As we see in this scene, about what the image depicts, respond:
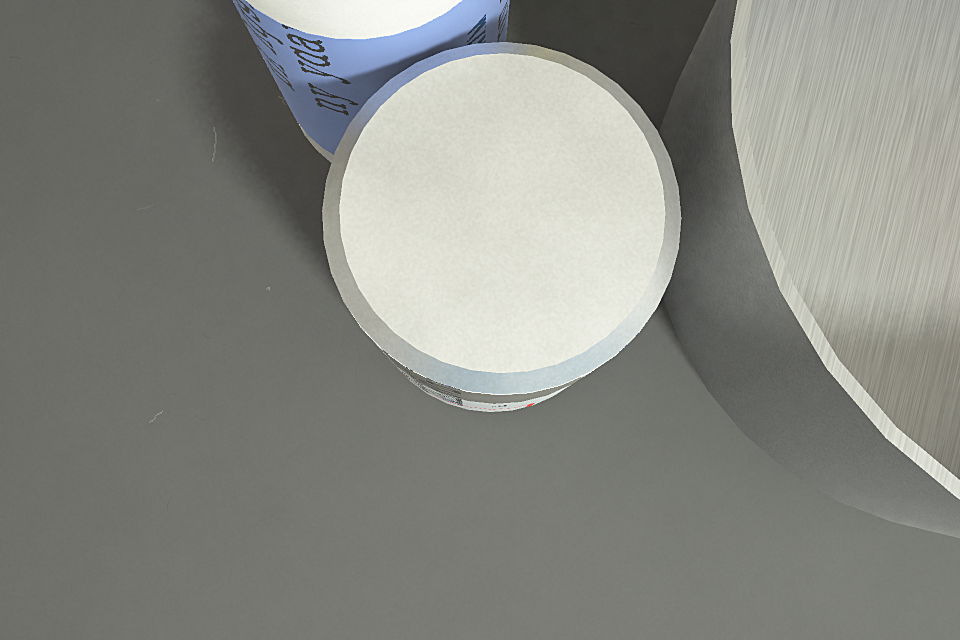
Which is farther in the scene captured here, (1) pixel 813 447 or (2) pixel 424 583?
(2) pixel 424 583

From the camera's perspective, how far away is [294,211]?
0.327m

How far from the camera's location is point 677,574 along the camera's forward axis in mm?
315

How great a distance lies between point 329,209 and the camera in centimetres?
21.8

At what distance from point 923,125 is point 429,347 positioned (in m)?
0.198

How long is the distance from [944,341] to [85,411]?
259 millimetres

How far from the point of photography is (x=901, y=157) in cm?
32.7

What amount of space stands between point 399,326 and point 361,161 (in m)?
0.035

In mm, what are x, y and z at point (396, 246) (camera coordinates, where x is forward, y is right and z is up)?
(215, -17, 15)

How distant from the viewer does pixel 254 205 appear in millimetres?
327

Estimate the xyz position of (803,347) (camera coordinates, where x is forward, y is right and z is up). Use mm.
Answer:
(214, 65, -6)

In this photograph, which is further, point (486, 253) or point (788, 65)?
point (788, 65)

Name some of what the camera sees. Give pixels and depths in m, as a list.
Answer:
- can [501,222]: 0.215 m

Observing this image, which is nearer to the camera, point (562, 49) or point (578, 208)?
point (578, 208)

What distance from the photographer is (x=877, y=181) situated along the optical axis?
1.069 ft

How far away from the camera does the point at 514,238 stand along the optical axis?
0.705 ft

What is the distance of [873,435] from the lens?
0.694 feet

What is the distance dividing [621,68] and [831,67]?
0.065 meters
